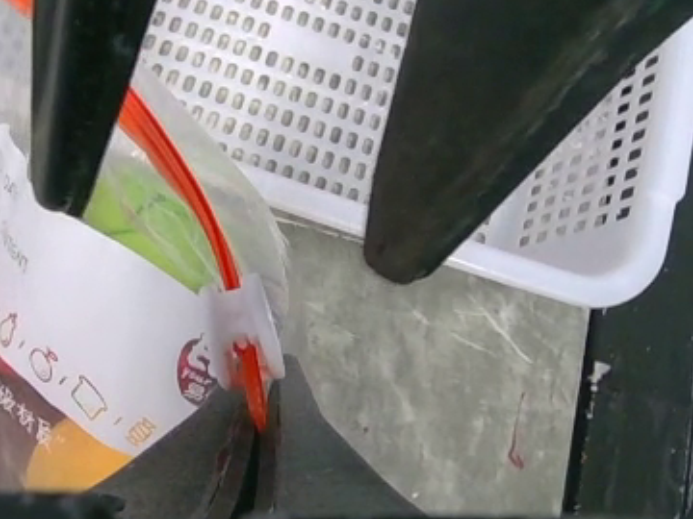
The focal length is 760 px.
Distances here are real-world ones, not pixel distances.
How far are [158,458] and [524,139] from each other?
58 mm

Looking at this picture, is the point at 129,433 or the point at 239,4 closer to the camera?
the point at 129,433

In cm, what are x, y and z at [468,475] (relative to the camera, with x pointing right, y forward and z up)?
(6.4, 39.8, -11.4)

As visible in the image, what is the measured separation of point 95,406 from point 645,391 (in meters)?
0.346

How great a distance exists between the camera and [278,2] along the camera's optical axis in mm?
438

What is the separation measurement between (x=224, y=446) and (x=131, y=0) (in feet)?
0.174

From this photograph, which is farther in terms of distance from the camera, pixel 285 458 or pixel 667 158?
pixel 667 158

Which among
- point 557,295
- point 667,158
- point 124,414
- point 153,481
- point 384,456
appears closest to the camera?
point 153,481

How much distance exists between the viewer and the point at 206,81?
41.8cm

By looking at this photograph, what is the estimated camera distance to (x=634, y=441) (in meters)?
0.420

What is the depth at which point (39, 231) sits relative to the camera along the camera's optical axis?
17.3 centimetres

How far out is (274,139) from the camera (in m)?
0.419

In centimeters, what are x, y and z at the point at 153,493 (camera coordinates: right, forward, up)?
(-2.0, 7.7, -2.4)

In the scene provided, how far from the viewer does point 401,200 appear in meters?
0.107

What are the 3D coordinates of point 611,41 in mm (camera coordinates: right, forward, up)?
(29, 84, 24)

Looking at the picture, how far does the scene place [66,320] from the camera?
0.172 m

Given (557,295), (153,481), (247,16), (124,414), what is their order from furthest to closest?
(247,16), (557,295), (124,414), (153,481)

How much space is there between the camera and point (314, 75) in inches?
17.02

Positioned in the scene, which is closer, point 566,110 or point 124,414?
point 566,110

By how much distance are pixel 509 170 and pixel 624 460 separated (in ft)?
1.205

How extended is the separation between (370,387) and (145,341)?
24.8 cm

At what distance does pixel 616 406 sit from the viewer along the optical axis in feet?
1.391

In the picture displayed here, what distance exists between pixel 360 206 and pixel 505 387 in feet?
0.524
